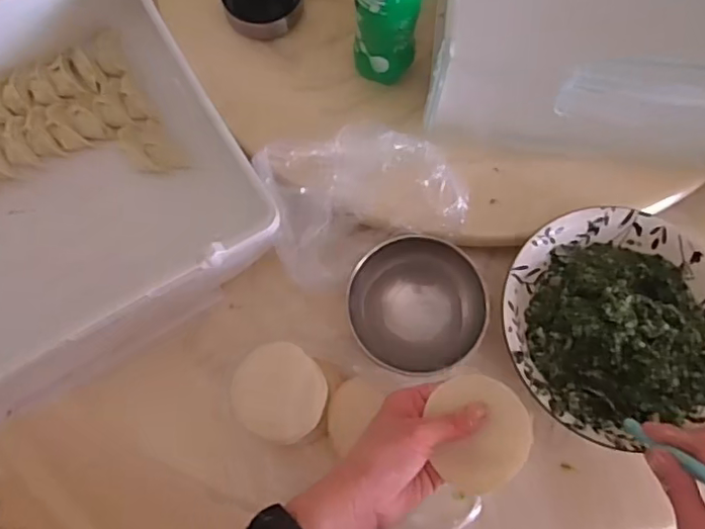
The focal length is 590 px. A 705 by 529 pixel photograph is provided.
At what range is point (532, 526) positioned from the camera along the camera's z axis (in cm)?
53.0

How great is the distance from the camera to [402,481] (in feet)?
1.328

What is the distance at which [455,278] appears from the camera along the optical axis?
54.2 centimetres

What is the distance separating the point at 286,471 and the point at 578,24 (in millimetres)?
569

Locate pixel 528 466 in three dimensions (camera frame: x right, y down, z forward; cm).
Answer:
(15.7, 17.9, 53.6)

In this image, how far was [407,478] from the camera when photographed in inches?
15.99

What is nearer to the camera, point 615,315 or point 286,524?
point 286,524

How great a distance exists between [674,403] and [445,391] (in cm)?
21.5

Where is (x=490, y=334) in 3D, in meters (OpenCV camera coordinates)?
(0.119, 0.060, 0.516)

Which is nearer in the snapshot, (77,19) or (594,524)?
(594,524)

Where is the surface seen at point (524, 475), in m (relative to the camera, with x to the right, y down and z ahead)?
(0.152, 0.186, 0.534)

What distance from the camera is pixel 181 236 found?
629 mm

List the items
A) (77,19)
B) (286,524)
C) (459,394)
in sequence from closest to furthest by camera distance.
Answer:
(286,524), (459,394), (77,19)

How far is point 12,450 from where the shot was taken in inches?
30.11

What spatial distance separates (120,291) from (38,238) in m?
0.096

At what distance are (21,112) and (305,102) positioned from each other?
304mm

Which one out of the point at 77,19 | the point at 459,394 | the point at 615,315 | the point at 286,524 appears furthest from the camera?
the point at 77,19

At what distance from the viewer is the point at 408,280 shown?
54.2cm

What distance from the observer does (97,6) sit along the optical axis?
599 millimetres

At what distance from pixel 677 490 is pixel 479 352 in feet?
0.570

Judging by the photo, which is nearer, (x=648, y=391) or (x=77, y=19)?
(x=648, y=391)

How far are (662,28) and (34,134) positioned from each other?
669 mm

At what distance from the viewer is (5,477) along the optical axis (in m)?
0.737
